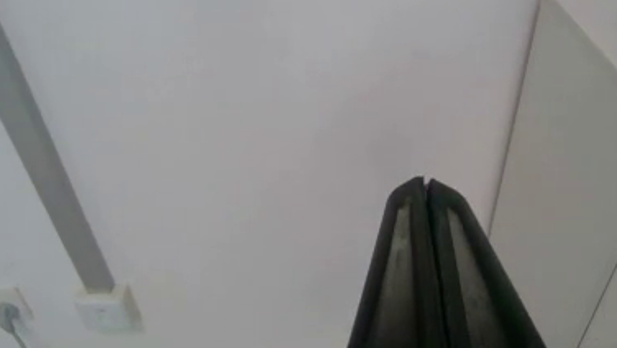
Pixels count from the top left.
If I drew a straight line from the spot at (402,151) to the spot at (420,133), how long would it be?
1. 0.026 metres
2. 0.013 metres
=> 1. 0.026 metres
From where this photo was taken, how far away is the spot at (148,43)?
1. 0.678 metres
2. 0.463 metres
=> 2. 0.463 metres
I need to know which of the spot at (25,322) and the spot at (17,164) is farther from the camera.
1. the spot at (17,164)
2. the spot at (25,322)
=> 2. the spot at (25,322)
